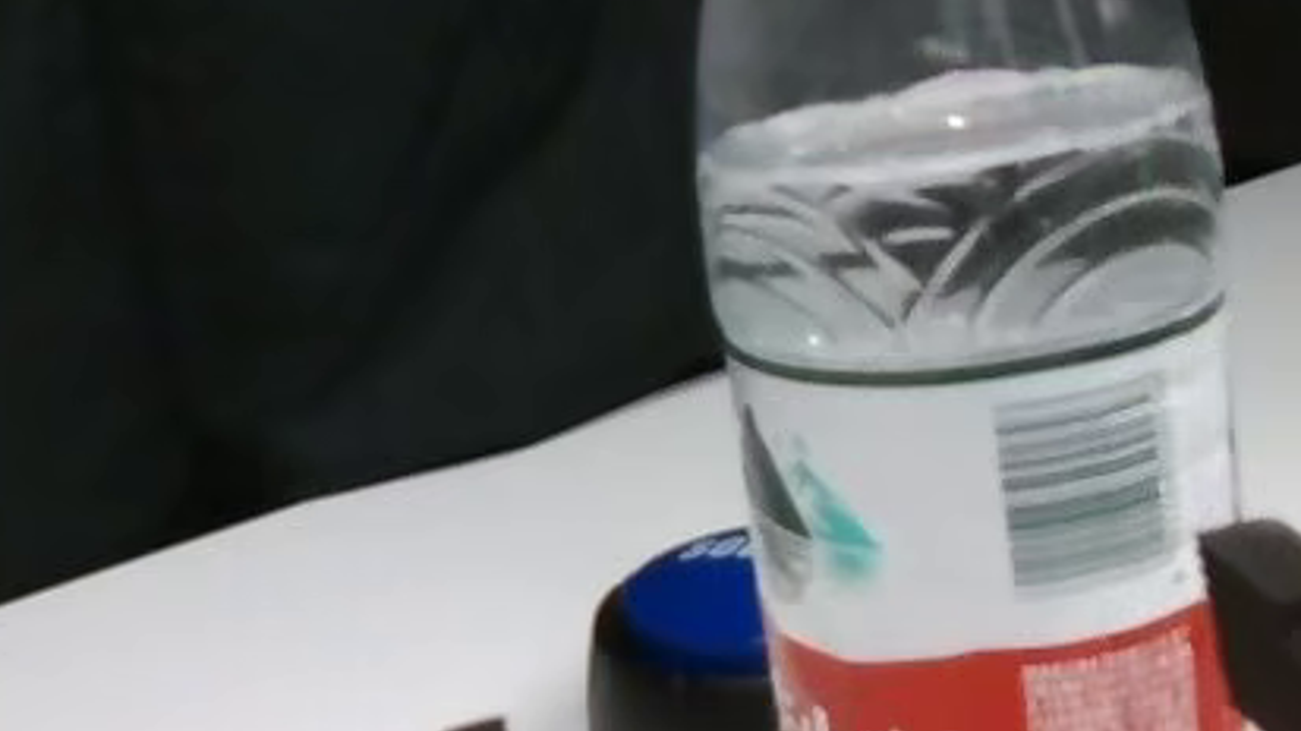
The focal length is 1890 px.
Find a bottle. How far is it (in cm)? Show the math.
Pixel: (959, 168)
Opposite edges: (707, 230), (1221, 176)
Apparent size = √((1221 - 707)² + (230 - 176)²) = 517 px
Real size ≈ 6.2 cm
Depth = focal length · real size / apparent size = 1890 · 6.2 / 517 = 22.7 cm
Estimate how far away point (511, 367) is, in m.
0.63
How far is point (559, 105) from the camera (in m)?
0.62
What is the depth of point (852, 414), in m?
0.23
